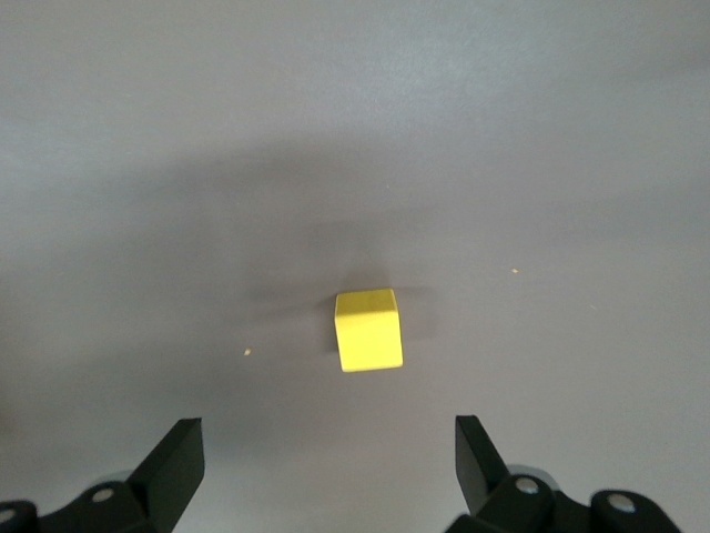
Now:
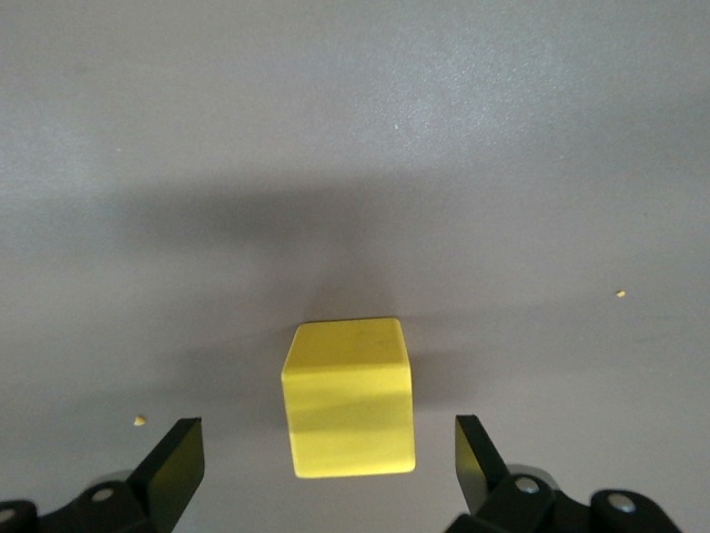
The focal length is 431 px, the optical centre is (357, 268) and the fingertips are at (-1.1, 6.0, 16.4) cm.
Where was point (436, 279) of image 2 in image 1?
[413, 266]
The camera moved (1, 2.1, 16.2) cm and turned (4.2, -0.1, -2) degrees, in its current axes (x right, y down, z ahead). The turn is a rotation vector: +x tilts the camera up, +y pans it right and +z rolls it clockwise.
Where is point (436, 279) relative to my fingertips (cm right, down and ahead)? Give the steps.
Match in image 1: (413, 266)
Lens distortion: small
Corrected for the turn = (413, 266) rotated by (-4.2, 0.1, 2) degrees = (413, 300)
Parallax in x = 413 - 436 = -23 px
Pixels from centre = 413 - 357 = 56 px
Depth = (focal length · move right - pixels from centre · move ahead) / parallax = (431 · 1 - 56 · 16.2) / (-23) = (431 - 907.2) / (-23) = -476.2 / (-23) = 20.7 cm
Right of the camera = (x - centre x) · depth / focal length = (436 - 357) · 20.7 / 431 = 3.8 cm
Down from the camera = (y - centre y) · depth / focal length = (279 - 268) · 20.7 / 431 = 0.5 cm
From the fingertips = (right, down, depth) - fingertips = (3.8, 0.5, 20.7) - (-1.1, 6.0, 16.4) = (4.9, -5.5, 4.3) cm
Between the fingers? no
